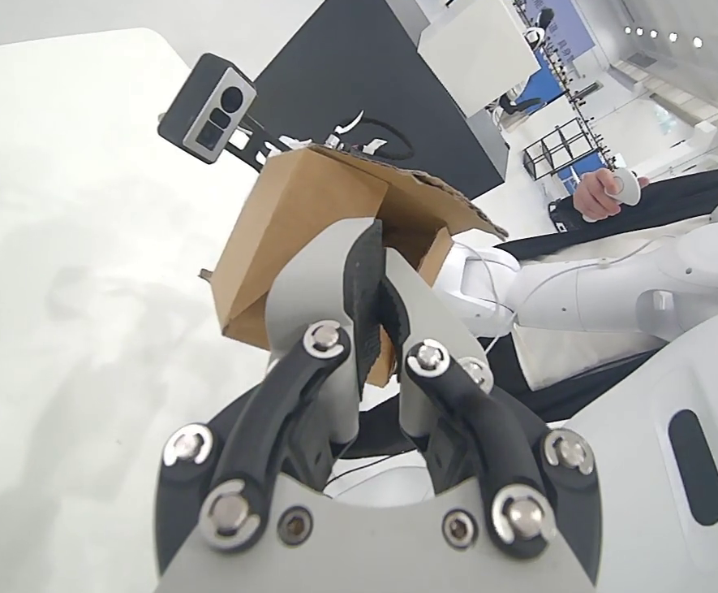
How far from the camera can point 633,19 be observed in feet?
18.959

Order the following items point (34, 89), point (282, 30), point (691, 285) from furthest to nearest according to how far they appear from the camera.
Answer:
point (282, 30)
point (34, 89)
point (691, 285)

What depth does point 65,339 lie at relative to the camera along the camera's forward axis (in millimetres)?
421

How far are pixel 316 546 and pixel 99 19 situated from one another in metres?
1.924

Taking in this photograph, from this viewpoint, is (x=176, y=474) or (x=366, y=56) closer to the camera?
(x=176, y=474)

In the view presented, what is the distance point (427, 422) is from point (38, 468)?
444mm

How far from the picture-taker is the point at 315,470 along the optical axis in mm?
88

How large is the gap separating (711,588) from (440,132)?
112.8 cm

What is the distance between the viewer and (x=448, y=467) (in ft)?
0.282

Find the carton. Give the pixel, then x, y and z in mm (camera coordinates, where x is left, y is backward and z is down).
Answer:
[303, 227], at (22, -151, -27)

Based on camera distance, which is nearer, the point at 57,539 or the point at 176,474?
the point at 176,474

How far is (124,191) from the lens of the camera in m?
0.519

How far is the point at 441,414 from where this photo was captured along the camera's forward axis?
83 mm

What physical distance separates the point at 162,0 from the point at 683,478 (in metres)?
2.262

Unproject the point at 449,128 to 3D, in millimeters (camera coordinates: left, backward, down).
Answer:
(-267, -1093, -495)

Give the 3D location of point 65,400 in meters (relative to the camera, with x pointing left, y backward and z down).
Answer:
(0.299, -0.405, 0.105)

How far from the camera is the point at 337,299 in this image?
0.098 meters

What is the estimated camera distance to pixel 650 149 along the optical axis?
540.2cm
